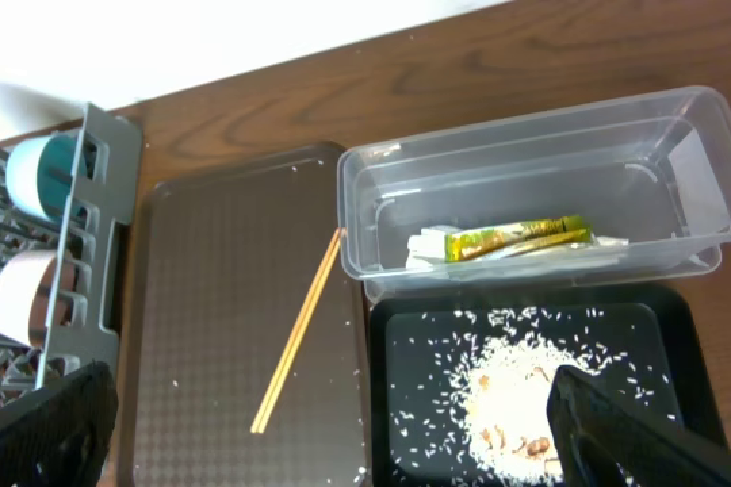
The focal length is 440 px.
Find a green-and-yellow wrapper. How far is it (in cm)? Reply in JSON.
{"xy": [470, 244], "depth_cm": 42.8}
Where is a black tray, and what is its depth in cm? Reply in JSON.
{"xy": [659, 344], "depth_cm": 38.1}
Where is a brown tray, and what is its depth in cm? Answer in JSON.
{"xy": [236, 232], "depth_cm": 55.8}
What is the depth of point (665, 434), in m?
0.07
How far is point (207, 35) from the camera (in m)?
0.58
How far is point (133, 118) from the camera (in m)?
0.69
